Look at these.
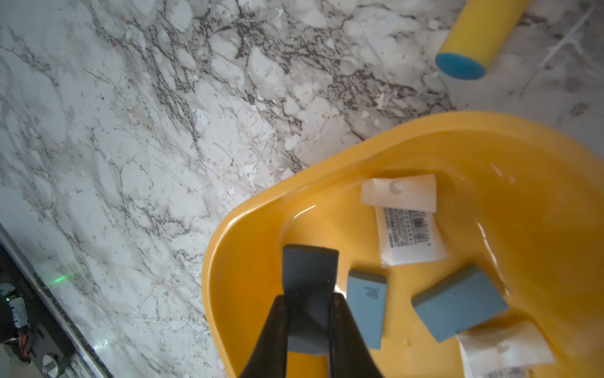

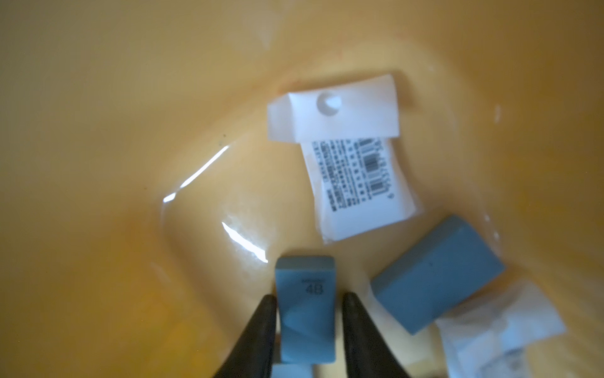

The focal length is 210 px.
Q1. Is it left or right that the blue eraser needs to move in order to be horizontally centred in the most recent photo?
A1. left

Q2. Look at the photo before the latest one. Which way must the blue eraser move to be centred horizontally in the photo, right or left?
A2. left

